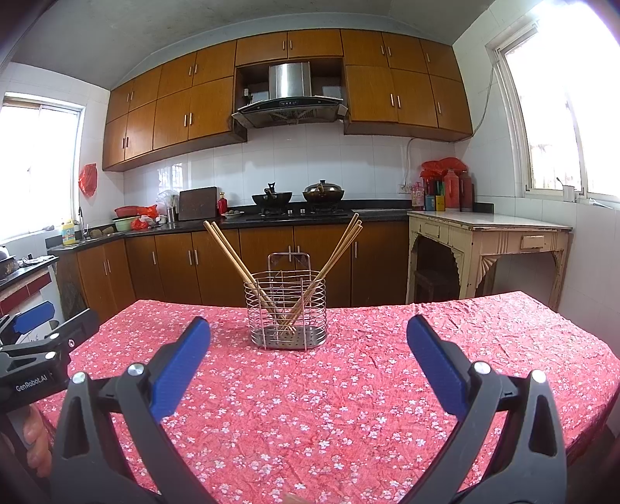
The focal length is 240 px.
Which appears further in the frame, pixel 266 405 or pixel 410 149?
pixel 410 149

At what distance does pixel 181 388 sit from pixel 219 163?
2.202m

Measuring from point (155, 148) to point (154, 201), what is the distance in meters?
0.656

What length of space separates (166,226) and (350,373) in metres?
1.954

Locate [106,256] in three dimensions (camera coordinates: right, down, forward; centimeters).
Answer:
(-156.2, 2.3, 134.5)

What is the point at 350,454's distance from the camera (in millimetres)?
183

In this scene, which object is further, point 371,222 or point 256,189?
point 256,189

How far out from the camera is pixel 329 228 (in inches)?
58.50

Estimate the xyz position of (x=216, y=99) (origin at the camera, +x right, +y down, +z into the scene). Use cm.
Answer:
(-72.8, -120.2, 148.6)

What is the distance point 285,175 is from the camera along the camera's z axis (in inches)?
76.79

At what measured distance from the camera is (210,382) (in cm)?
30.1

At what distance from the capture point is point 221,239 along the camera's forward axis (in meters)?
0.397

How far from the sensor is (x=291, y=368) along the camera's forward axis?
34.4cm

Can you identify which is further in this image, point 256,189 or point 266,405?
point 256,189

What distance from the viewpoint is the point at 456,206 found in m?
1.579

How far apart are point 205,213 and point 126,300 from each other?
1.057 metres

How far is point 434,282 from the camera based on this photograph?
3.624ft
